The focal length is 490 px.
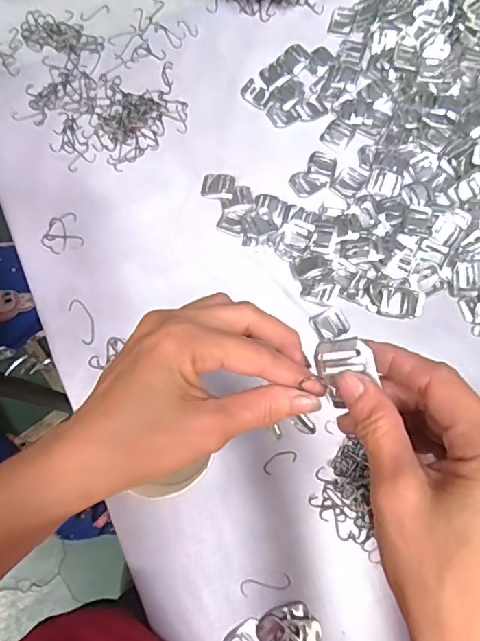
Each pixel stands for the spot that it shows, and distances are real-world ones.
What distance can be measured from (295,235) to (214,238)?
84 mm

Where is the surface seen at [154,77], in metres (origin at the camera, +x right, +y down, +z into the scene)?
(-0.100, -0.284, 0.571)

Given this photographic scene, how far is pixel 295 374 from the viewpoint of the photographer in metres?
0.229

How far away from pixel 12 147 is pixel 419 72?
473 millimetres

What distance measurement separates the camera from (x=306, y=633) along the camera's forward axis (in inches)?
16.24

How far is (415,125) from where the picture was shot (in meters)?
0.548

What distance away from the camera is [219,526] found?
0.440m

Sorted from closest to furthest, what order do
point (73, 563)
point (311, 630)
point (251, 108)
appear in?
point (311, 630) < point (251, 108) < point (73, 563)

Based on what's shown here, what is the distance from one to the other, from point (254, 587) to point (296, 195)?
0.387 m

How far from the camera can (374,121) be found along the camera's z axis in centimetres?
55.5

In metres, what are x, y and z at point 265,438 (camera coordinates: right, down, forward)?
(0.023, 0.111, 0.458)

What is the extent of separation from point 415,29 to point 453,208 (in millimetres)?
228

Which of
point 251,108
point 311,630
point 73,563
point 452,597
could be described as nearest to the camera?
point 452,597

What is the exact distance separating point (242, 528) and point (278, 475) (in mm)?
57

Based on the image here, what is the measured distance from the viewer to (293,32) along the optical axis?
1.940 ft

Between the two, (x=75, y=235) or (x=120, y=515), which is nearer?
(x=120, y=515)

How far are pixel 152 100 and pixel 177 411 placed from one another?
0.462 metres

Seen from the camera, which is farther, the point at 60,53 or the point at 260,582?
the point at 60,53

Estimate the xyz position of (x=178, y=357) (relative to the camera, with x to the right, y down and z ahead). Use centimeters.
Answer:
(-2.6, 1.6, 20.8)

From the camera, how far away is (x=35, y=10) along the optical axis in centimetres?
60.4

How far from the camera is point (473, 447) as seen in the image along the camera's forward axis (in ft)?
0.590

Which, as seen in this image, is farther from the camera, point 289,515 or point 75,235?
point 75,235

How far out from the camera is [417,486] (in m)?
0.184
